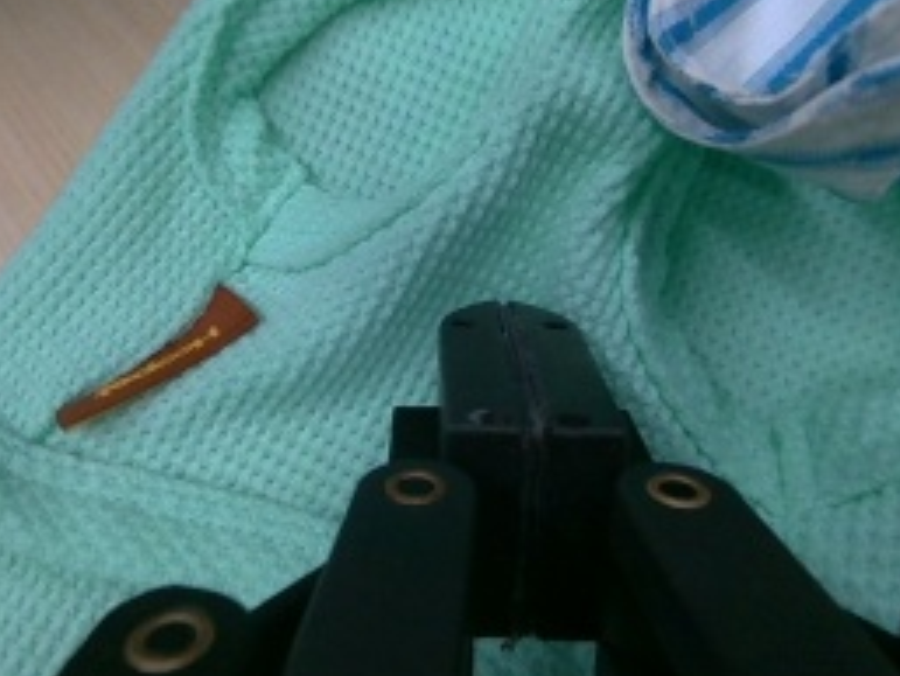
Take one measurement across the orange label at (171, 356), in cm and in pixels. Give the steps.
True size ≈ 3.2 cm
Edges: (85, 423), (243, 301)
Size in the image = √((243 - 85)² + (423 - 301)²) = 200 px
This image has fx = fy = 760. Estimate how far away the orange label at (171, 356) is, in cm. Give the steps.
Depth = focal length × true size / size in the image = 760 × 3.2 / 200 = 12.2 cm
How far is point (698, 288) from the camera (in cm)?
12.1
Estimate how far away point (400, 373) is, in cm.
10.4
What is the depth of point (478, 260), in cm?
10.9
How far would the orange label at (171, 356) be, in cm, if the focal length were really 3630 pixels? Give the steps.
Depth = focal length × true size / size in the image = 3630 × 3.2 / 200 = 58.1 cm
